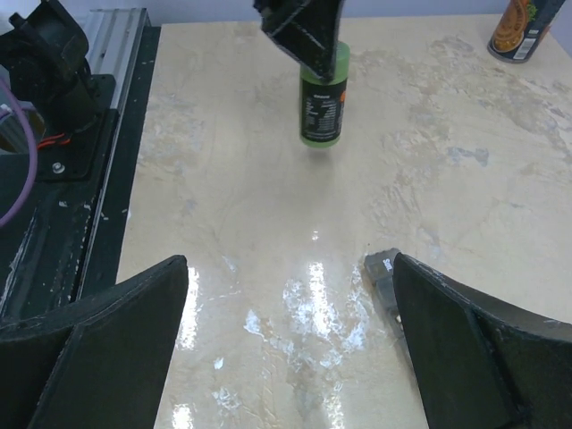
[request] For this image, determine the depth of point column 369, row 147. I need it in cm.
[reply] Its depth is about 47.1 cm.
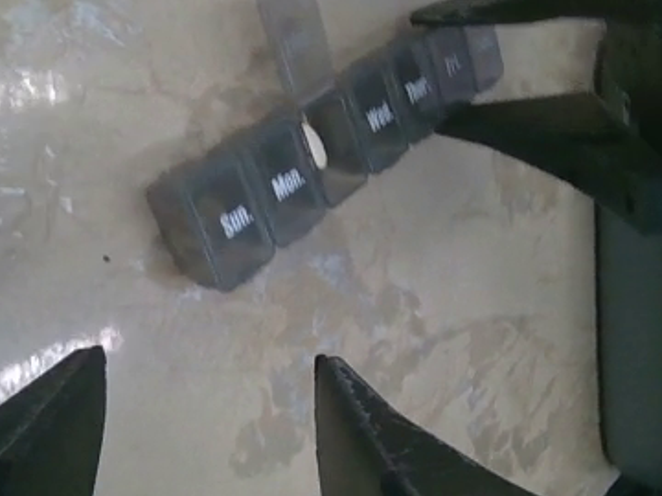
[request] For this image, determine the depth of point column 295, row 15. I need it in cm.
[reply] Its depth is about 24.8 cm.
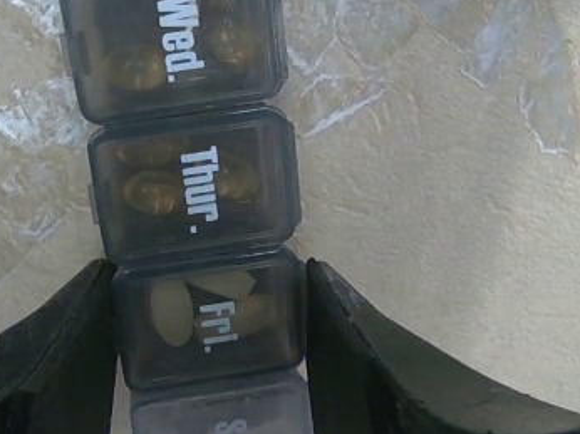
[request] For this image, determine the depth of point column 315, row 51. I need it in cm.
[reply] Its depth is about 14.6 cm.
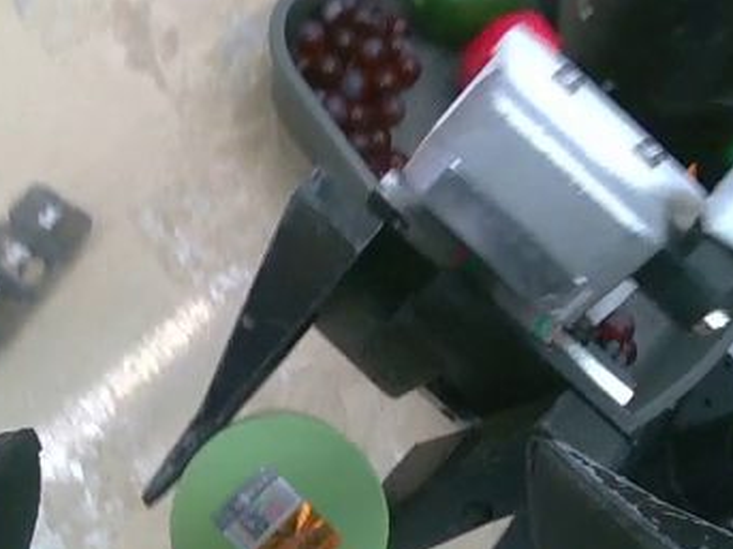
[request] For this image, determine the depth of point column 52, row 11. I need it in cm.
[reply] Its depth is about 52.7 cm.
